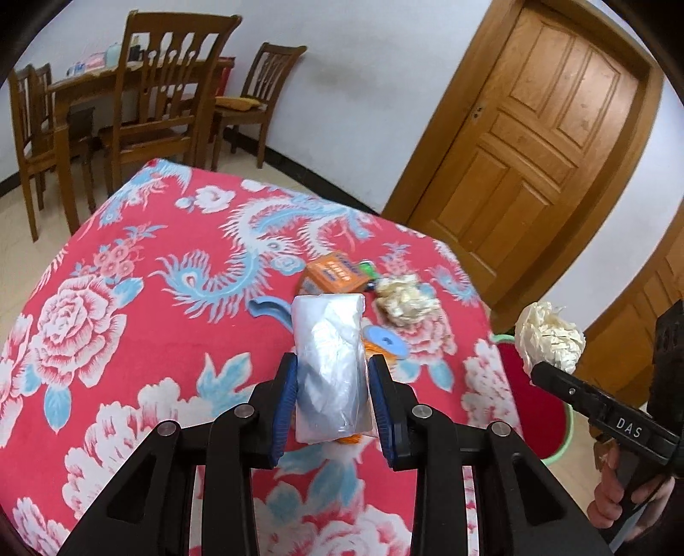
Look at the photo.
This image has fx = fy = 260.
Prompt: depth of the silvery-white plastic wrapper at (329, 359)
Measure in inches. Round it. Say it as you would aloud.
Response: Four inches.

Prompt: Work out whether the red flowered table at (128, 300) or the point at (487, 274) is the more distant one.
Response: The point at (487, 274).

Prompt: For this image, determine the depth of the orange box at (335, 275). Measure in inches. Round it. Say it as you would aloud.
Response: Nine inches.

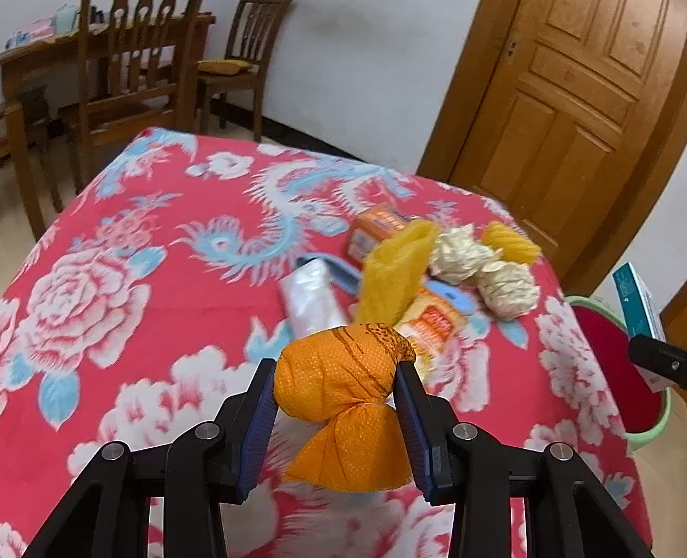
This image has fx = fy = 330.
Prompt: depth of the wooden door at (577, 74)
Measure in inches. Round it. Say it as you would aloud.
Response: Thirty-eight inches.

Prompt: Work out whether the red flowered tablecloth at (108, 265) or the point at (280, 109) is the more distant one.
Response: The point at (280, 109).

Prompt: For this image, determine the depth of the point at (331, 457). Measure in inches. Round it. Say it as you would aloud.
Response: Four inches.

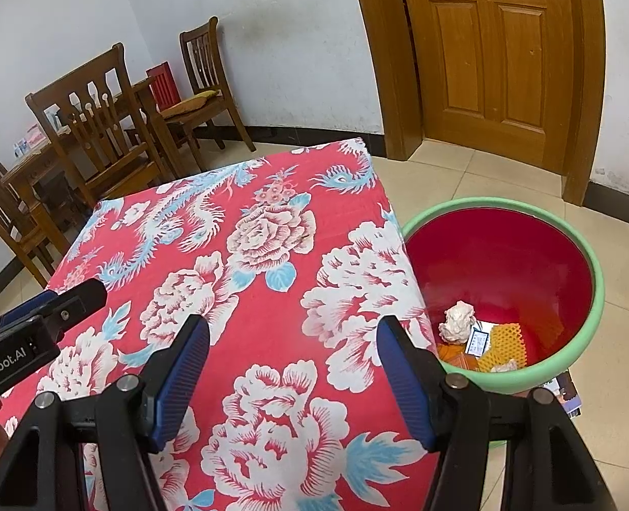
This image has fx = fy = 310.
Prompt: depth of the crumpled paper at (457, 321)
Measure in inches. Round it. Say it as you would aloud.
Response: Eighteen inches.

Prompt: Work out whether the point at (262, 386) or the point at (273, 60) is the more distant one.
Response: The point at (273, 60).

Prompt: For this image, determine the depth of the point at (118, 166). Measure in inches. Round it. Say it as you would aloud.
Response: Forty inches.

